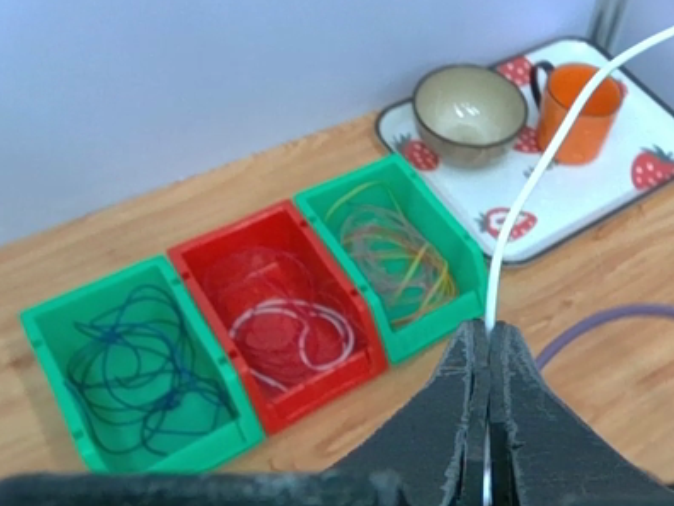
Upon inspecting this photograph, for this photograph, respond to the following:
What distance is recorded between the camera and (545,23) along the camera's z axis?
3.032 ft

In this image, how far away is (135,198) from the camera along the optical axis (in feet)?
2.70

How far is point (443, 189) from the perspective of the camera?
820 millimetres

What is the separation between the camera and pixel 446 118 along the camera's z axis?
846mm

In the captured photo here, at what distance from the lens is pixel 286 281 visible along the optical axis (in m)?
0.75

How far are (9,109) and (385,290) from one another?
35.6cm

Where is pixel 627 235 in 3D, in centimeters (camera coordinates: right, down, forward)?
(32.5, -1.9, 78.2)

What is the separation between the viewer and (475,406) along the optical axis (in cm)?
9.8

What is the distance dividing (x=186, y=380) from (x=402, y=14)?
0.44m

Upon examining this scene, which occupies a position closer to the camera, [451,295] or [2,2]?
[2,2]

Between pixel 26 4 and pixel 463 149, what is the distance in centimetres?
40.6

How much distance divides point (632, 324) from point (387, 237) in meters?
0.27

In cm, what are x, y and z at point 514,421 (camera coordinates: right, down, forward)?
(2.2, 2.1, 9.0)

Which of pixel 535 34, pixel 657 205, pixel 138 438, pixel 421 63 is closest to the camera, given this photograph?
pixel 138 438

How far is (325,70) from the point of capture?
81.5 centimetres

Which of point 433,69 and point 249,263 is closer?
point 249,263

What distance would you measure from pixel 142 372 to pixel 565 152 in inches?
19.75

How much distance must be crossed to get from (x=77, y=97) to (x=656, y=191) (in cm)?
60.9

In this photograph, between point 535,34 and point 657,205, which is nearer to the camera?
point 657,205

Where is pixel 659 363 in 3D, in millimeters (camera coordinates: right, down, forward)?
(321, 112, 688)

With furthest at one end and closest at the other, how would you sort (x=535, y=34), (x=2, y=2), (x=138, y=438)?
(x=535, y=34), (x=138, y=438), (x=2, y=2)

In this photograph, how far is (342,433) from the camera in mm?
661

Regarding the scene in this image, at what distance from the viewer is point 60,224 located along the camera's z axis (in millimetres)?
804
